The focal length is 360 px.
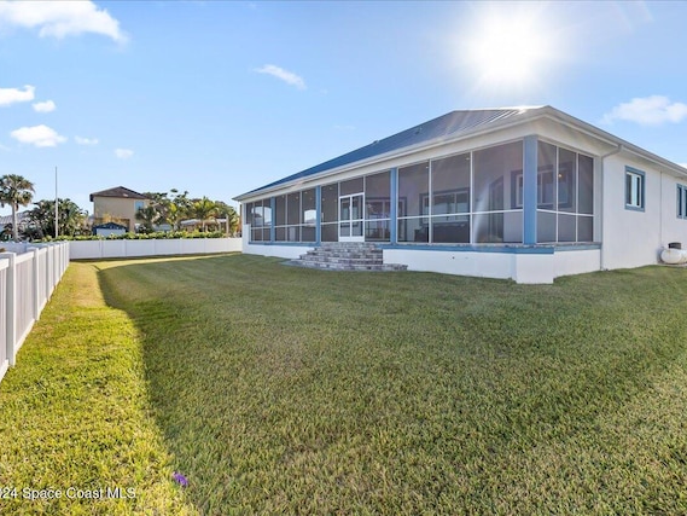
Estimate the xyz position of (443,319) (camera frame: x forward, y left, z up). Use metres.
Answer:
(4.85, -1.37, -0.84)

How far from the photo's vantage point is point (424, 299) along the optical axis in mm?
6164

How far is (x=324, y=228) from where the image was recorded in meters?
15.7

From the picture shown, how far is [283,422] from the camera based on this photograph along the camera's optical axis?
98.5 inches

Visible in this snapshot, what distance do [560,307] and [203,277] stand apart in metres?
8.71

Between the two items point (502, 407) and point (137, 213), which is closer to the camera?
point (502, 407)

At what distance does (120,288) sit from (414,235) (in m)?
8.39

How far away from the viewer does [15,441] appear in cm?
233

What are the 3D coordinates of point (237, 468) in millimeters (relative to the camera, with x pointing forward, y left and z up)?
(2053, 593, -1179)

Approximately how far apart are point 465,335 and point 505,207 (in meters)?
8.62

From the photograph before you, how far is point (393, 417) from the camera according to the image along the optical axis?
2515 mm

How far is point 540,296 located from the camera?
6035 mm

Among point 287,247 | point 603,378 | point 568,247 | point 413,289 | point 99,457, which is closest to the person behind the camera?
point 99,457

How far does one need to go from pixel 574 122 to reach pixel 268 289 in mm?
7593

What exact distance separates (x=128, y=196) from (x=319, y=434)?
53362 mm

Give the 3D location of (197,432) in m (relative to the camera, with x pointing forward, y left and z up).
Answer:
(2.42, 0.96, -1.15)

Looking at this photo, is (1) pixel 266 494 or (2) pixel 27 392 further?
(2) pixel 27 392

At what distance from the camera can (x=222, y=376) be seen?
3262 mm

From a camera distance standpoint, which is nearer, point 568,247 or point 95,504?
point 95,504

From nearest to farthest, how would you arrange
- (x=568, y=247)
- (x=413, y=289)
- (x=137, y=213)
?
(x=413, y=289), (x=568, y=247), (x=137, y=213)

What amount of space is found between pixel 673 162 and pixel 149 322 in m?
15.6

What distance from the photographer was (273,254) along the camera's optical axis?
18688mm

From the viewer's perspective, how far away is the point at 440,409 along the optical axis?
8.52ft
